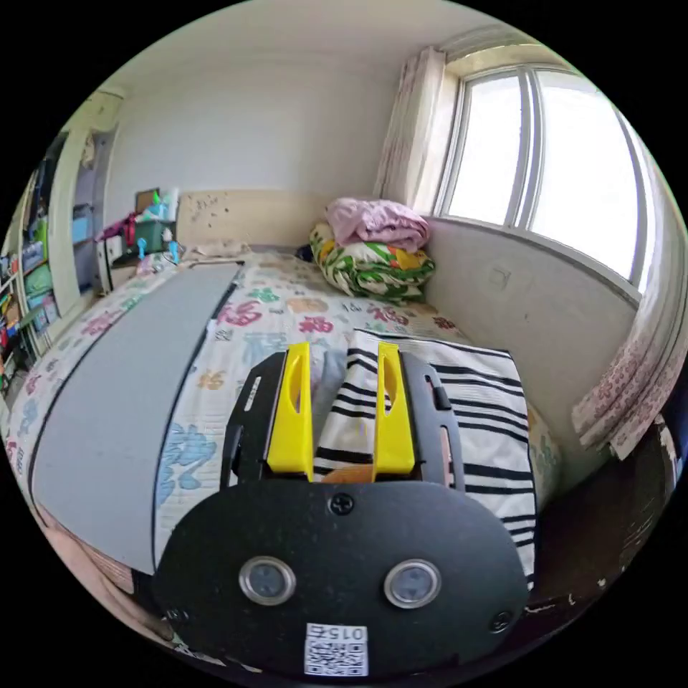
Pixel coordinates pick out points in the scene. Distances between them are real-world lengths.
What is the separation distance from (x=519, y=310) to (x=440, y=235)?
100.3 centimetres

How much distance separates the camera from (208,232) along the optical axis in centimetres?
204.2

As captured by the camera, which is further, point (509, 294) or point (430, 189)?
point (430, 189)

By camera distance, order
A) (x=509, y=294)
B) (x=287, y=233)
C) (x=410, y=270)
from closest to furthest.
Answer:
(x=509, y=294)
(x=410, y=270)
(x=287, y=233)

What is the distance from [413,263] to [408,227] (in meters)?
0.325

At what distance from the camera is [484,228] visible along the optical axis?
111.8 centimetres

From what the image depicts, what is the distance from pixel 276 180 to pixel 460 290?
2.496 meters

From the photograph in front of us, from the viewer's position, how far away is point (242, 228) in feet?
7.076

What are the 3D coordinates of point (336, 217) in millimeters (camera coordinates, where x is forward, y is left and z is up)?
(1523, 38, 1130)

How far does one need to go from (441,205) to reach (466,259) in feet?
3.501

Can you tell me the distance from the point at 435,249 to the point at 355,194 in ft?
4.981

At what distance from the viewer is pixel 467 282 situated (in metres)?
1.340

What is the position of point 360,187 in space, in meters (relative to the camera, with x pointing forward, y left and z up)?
(2.233, -0.264, 2.207)

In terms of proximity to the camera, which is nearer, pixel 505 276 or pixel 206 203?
pixel 505 276

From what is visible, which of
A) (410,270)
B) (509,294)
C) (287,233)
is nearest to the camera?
(509,294)

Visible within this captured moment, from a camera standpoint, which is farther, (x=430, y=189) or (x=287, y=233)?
(x=287, y=233)

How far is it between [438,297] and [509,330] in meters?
0.740

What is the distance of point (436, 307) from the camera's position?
168.0 cm

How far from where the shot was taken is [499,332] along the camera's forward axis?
1110 mm

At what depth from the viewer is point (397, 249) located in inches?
59.13

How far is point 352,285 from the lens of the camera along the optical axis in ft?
4.673

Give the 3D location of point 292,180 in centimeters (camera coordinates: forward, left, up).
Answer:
(199.4, 62.4, 214.8)

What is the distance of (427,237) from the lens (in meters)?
1.610
